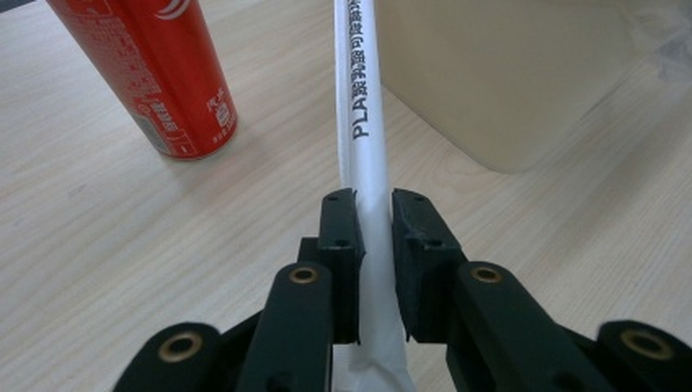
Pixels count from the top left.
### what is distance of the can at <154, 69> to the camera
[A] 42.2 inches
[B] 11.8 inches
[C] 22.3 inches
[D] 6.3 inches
[D]

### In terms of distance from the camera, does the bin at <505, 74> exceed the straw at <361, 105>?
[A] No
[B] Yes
[B]

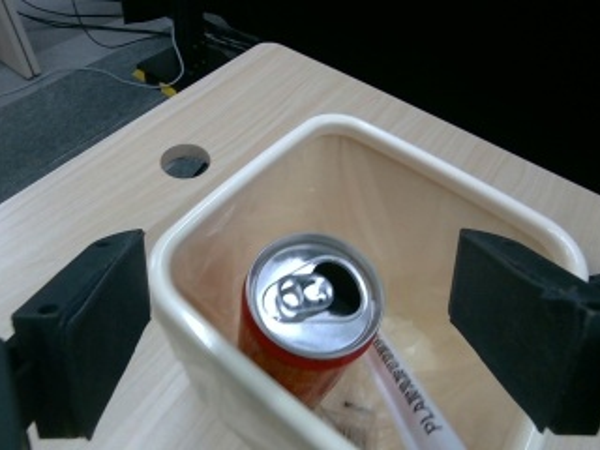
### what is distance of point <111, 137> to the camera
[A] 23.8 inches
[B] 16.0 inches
[B]

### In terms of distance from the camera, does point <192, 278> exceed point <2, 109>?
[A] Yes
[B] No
[B]

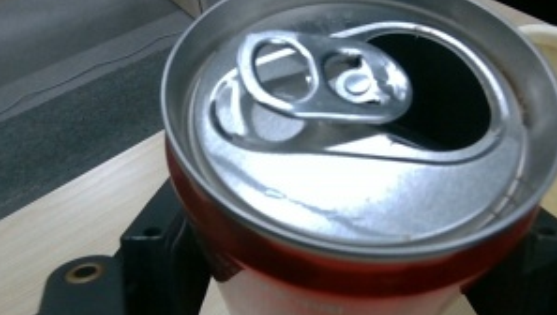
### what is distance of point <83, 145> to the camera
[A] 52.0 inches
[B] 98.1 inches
[A]

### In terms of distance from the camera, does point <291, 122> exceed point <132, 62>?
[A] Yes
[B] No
[B]

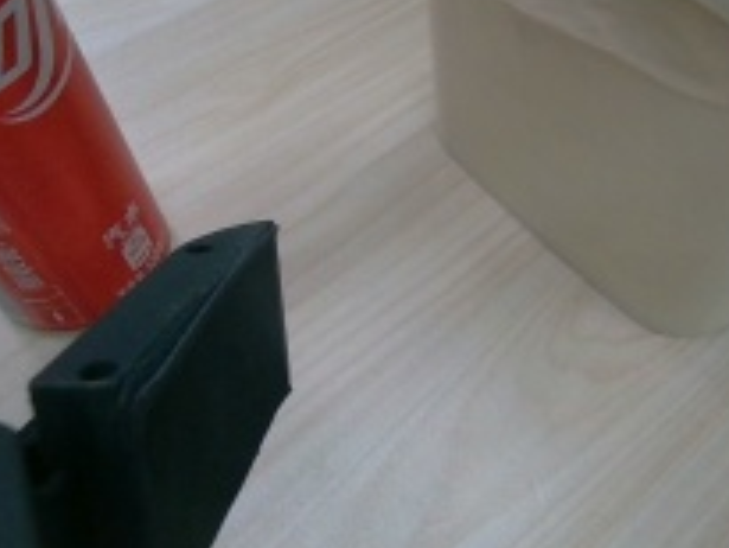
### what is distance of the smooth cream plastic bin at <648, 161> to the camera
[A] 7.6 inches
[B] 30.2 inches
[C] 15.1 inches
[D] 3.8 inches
[A]

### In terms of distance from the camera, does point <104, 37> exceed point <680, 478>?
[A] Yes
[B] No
[A]

